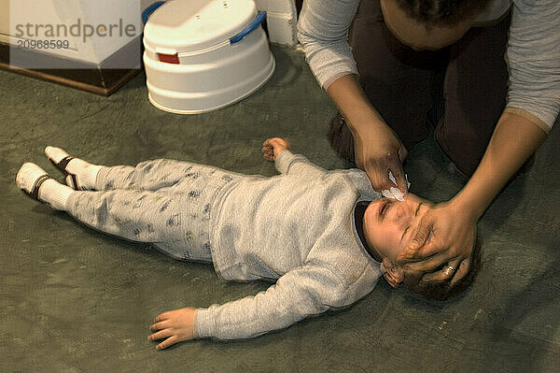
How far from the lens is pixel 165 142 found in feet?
6.73

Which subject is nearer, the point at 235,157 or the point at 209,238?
the point at 209,238

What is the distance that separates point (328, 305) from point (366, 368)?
157mm

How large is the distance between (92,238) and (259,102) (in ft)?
2.42

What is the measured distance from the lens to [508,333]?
1439mm

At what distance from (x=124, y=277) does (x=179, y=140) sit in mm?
567

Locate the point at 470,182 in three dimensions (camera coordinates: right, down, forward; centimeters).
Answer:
(38, -1, 130)

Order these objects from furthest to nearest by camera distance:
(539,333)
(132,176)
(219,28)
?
(219,28) → (132,176) → (539,333)

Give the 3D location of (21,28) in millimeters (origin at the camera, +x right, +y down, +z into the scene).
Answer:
(-909, -554, 2273)

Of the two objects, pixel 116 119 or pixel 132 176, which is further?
pixel 116 119

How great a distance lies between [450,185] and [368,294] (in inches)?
17.3

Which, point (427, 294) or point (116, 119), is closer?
point (427, 294)

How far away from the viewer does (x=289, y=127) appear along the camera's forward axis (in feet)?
6.72

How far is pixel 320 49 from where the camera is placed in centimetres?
150

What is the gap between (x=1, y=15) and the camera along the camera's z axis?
229 cm

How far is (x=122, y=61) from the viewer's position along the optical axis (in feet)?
7.54

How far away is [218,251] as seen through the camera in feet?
5.07

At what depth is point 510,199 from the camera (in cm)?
172

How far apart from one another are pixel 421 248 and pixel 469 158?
490 mm

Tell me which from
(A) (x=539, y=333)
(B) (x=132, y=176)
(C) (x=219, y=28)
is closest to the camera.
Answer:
(A) (x=539, y=333)

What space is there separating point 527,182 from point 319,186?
24.7 inches

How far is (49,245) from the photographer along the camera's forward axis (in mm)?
1728

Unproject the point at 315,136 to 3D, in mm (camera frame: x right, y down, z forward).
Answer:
(108, -156, 2000)
